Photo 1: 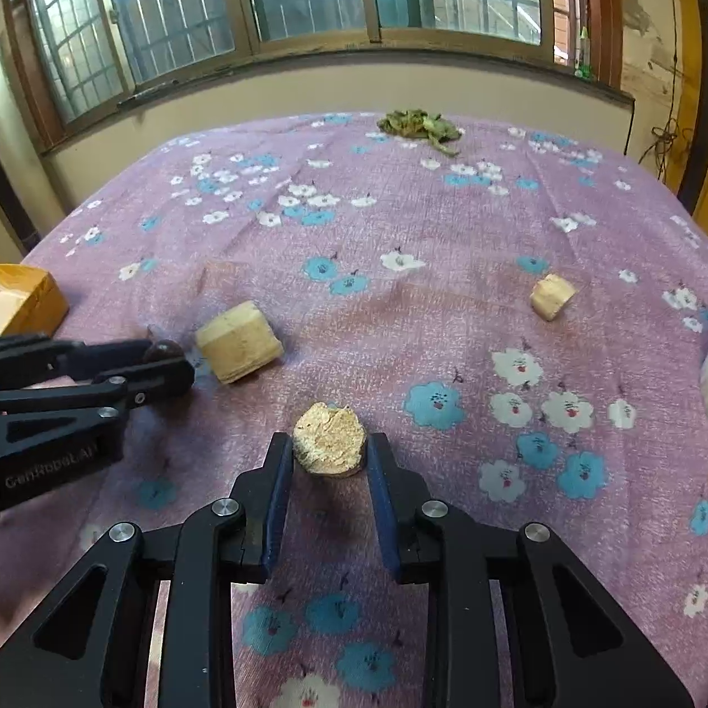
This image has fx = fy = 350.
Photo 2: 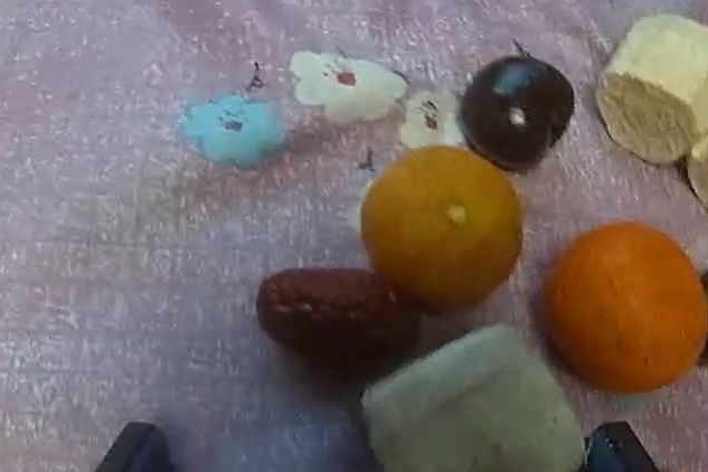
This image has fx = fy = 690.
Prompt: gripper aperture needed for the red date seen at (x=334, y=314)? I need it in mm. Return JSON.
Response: {"result_mm": 21}

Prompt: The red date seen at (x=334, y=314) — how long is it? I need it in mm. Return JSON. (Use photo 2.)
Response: {"result_mm": 31}

